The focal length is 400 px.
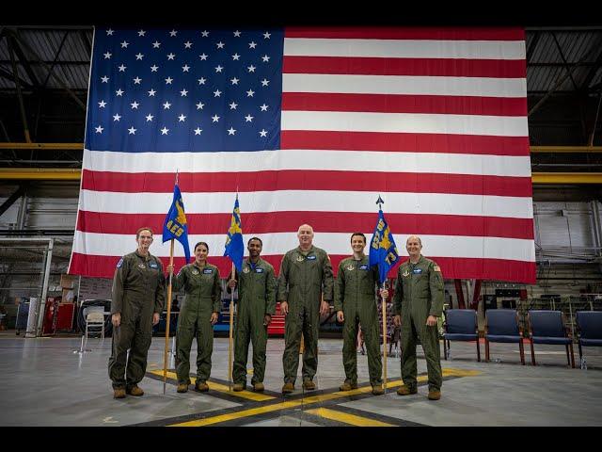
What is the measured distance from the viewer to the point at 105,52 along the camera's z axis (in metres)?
7.18

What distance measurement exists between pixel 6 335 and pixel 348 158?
9861 millimetres

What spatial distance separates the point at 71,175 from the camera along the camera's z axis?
1230 centimetres

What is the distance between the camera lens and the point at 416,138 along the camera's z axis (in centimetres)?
674

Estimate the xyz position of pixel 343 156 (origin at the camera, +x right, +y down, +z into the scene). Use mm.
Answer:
(719, -1162, 6676)

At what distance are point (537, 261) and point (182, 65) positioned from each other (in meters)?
13.1

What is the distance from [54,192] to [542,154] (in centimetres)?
1799

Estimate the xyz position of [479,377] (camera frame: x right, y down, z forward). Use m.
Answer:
(2.05, 1.74, 4.57)

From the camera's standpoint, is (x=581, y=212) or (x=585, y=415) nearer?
(x=585, y=415)

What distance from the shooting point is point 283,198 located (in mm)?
6562

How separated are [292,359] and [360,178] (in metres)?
3.71

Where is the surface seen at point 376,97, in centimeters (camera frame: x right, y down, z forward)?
(131, -222, 686)

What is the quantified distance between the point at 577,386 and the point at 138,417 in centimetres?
421

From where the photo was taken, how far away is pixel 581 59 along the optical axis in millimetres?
11500

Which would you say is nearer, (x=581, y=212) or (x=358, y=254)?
(x=358, y=254)

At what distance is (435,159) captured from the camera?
263 inches

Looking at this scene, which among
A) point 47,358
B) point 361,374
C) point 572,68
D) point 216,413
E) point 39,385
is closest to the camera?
point 216,413

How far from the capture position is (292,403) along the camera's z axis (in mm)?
3160

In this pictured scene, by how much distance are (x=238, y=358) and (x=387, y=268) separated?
1690 mm

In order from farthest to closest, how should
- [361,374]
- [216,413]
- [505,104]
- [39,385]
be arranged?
1. [505,104]
2. [361,374]
3. [39,385]
4. [216,413]

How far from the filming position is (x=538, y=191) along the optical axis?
47.7 ft

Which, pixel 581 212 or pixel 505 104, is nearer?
pixel 505 104

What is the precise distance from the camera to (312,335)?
375 cm
